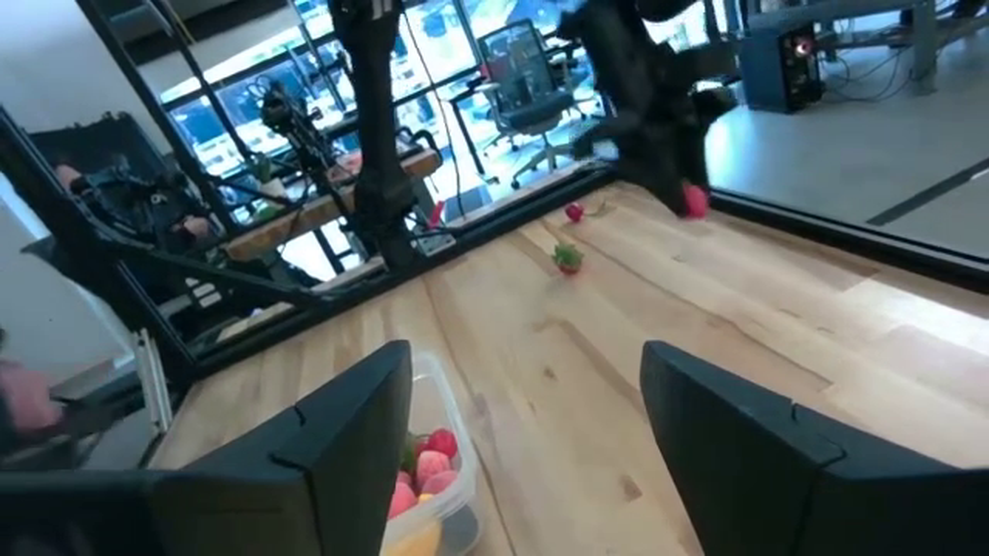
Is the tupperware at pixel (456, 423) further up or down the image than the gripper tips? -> Down.
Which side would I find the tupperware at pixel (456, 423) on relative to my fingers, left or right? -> Left.
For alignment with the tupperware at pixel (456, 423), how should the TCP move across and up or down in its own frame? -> Left 0.039 metres; down 0.168 metres.
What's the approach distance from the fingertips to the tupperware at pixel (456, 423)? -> 0.205 metres.
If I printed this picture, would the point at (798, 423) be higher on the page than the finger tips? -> No.
